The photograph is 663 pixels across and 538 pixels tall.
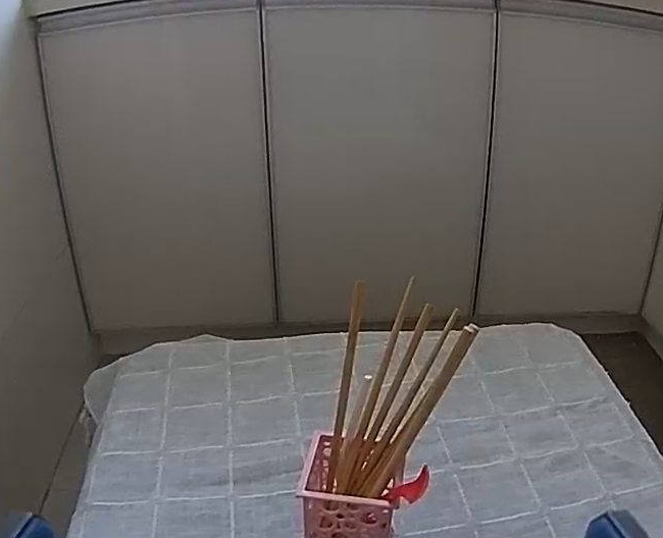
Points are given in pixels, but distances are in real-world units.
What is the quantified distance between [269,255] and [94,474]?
0.641m

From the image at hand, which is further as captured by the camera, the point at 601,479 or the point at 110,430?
the point at 110,430

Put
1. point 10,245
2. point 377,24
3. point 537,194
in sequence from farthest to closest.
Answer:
point 537,194 > point 377,24 > point 10,245

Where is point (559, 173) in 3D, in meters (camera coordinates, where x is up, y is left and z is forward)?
(0.183, -0.420, 1.111)

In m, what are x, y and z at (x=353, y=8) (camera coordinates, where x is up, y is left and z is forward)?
(0.423, -0.037, 0.963)

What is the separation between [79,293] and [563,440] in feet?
3.007

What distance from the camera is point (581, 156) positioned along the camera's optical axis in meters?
1.098

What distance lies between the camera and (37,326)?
3.110ft

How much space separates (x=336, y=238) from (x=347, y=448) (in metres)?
0.695

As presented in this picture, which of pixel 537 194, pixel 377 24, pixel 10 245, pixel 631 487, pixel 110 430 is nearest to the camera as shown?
pixel 631 487

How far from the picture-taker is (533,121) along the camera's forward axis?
3.498ft

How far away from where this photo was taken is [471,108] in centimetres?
105.0

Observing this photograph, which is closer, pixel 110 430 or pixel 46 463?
pixel 110 430

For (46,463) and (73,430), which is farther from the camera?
(73,430)

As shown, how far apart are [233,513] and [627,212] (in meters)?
0.979

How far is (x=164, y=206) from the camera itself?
1095mm

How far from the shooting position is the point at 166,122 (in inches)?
40.38

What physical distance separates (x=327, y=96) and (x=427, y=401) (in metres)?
0.696

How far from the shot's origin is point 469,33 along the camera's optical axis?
99.0 cm

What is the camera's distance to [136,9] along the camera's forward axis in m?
0.935

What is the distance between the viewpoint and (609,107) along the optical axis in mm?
1056

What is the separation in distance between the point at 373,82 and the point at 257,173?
0.830ft

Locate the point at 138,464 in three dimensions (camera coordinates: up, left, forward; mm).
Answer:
(-188, 189, 577)
